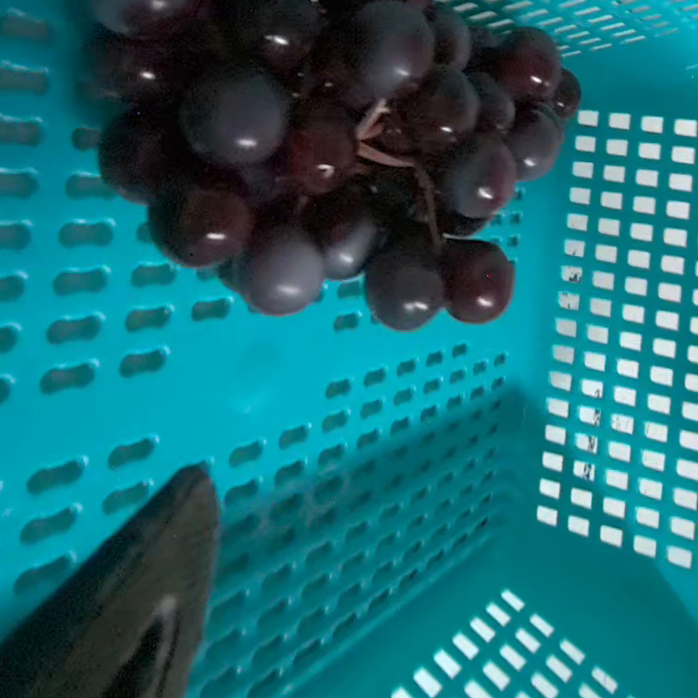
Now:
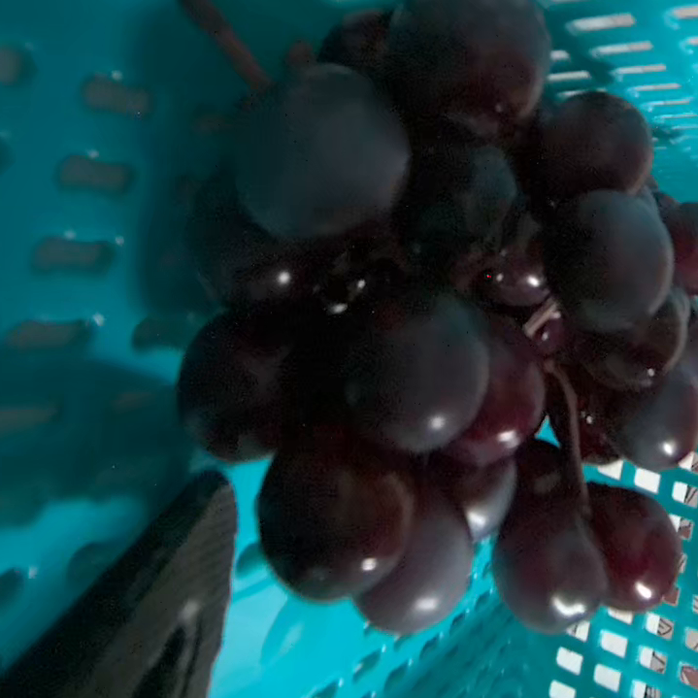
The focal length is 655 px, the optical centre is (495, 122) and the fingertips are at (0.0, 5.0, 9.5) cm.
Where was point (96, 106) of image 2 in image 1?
out of view
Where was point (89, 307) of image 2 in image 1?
[36, 113]
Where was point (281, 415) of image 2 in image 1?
[163, 168]
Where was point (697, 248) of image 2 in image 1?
[520, 61]
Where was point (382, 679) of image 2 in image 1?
[353, 436]
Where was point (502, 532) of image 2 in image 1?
[365, 267]
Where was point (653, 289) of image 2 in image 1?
[413, 62]
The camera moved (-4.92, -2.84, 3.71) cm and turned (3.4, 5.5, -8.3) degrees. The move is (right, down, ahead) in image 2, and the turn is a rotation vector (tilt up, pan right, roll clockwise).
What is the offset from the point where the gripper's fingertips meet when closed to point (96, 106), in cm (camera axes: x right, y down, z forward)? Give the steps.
In image 1: out of view, so can't triangulate
Depth ≈ 7.6 cm
Right of the camera = (x − centre x) × depth ÷ focal length = (96 − 495) × 7.6 ÷ 655 = -4.6 cm
Down from the camera = (y − centre y) × depth ÷ focal length = (106 − 122) × 7.6 ÷ 655 = -0.2 cm
Offset = (right, down, depth) − fingertips = (-4.6, -0.2, 7.6) − (0.0, 5.0, 9.5) = (-4.6, -5.2, -1.9) cm
If I closed now, would that point be between the fingertips? no
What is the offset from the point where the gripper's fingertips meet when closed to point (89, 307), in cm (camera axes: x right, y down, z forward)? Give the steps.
In image 1: (36, 113)
Lens distortion: small
Without the rotation = (36, 113) rotated by (-3.4, -5.5, 8.3) degrees = (-60, 77)
Parallax in y = 77 − 307 = -230 px
Pixels from centre = 77 − 122 = -45 px
Depth = (focal length × move down − pixels from centre × move ahead) ÷ parallax = (655 × (-2.84) − (-45) × 3.71) ÷ (-230) = (-1860.2 − (-166.95)) ÷ (-230) = -1693.25 ÷ (-230) = 7.4 cm
Right of the camera ≈ -4.6 cm
Down from the camera ≈ 1.9 cm
Offset = (right, down, depth) − fingertips = (-4.6, 1.9, 7.4) − (0.0, 5.0, 9.5) = (-4.6, -3.1, -2.1) cm
If I closed now, would that point be between the fingertips? no
